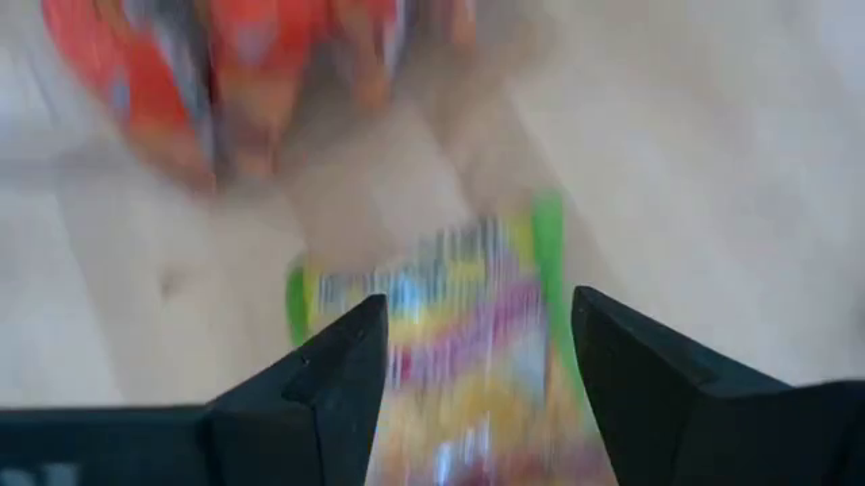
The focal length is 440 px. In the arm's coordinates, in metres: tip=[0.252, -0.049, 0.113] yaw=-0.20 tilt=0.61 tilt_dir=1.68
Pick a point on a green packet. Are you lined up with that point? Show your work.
Green packet: pixel (446, 344)
Where the gripper would land if lowered vertically: (492, 324)
Error right in the image ≈ -0.017 m
Error up in the image ≈ -0.007 m
Image right, in the arm's axes = (cos(yaw), sin(yaw)) = (cos(-0.20), sin(-0.20)) = (0.980, -0.199)
Image up, in the arm's axes = (-sin(yaw), cos(yaw)) = (0.199, 0.980)
Move = error right · image right + error up · image up = -0.017 · (0.980, -0.199) + (-0.007) · (0.199, 0.980) = (-0.018, -0.003) m
Target = tip + move = (0.252, -0.049) + (-0.018, -0.003) = (0.234, -0.052) m
Length of the move = √((-0.018)² + (-0.003)²) = 0.018 m
Lined up (within 0.02 m)? 0.018 < 0.02, so yes
